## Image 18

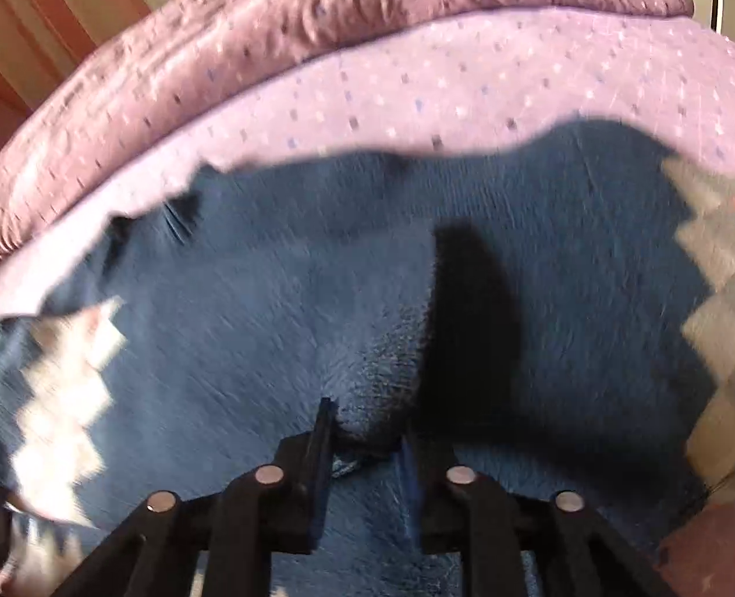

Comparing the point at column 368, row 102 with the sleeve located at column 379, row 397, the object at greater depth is the point at column 368, row 102.
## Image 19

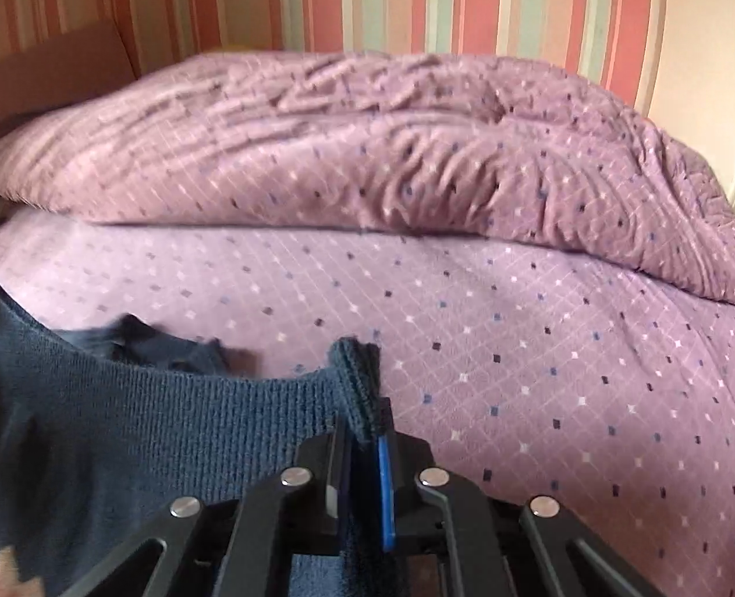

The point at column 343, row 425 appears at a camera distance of 99 millimeters.
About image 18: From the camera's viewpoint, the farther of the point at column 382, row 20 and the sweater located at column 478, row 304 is the point at column 382, row 20.
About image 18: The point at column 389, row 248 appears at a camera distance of 160 millimeters.
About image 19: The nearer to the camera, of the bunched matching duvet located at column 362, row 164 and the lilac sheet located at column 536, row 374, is the lilac sheet.
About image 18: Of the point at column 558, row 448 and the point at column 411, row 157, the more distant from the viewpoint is the point at column 411, row 157.
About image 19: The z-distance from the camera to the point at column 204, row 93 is 495 millimeters.
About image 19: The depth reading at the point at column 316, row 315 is 323 millimeters.
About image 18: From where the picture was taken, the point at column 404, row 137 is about 213 millimeters away.
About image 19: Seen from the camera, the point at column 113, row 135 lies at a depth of 454 millimeters.
